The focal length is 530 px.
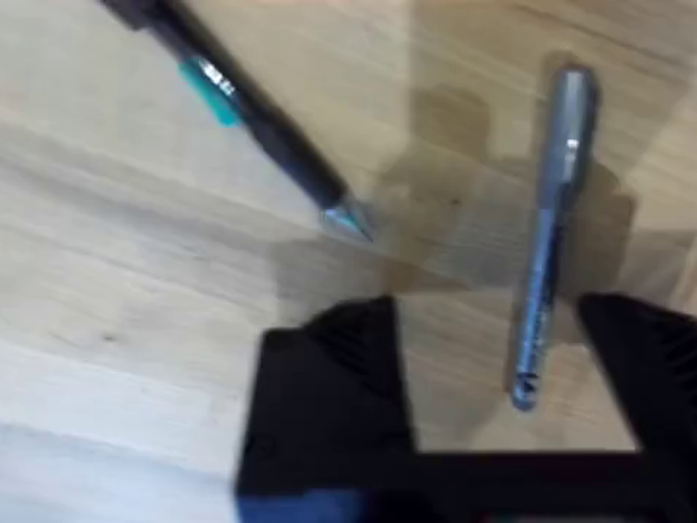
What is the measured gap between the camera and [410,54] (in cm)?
15.8

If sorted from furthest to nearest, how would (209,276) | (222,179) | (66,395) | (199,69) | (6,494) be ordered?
(6,494)
(66,395)
(209,276)
(222,179)
(199,69)

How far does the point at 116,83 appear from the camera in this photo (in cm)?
16.1

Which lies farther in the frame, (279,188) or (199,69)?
(279,188)

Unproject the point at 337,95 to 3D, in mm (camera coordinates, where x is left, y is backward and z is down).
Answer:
(3, -164, -51)

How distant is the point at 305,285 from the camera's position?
201 millimetres

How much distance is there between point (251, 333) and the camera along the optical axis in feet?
0.698

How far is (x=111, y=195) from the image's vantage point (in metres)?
0.181

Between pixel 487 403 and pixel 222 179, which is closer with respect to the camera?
pixel 222 179

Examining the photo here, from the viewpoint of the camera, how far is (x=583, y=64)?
0.160m

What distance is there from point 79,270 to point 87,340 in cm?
3.3

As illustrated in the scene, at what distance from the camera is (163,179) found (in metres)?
0.178

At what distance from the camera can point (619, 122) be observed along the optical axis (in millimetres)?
170

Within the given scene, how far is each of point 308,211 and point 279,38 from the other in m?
0.056

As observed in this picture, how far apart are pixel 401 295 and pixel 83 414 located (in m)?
0.150

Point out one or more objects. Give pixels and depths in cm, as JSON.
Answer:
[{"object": "dark pen", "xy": [250, 124], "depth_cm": 16.1}, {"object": "silvery pen", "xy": [545, 276], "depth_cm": 19.3}]

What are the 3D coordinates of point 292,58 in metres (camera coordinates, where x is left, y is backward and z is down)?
(0.016, -0.158, -0.060)

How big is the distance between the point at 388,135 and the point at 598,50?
0.069 metres
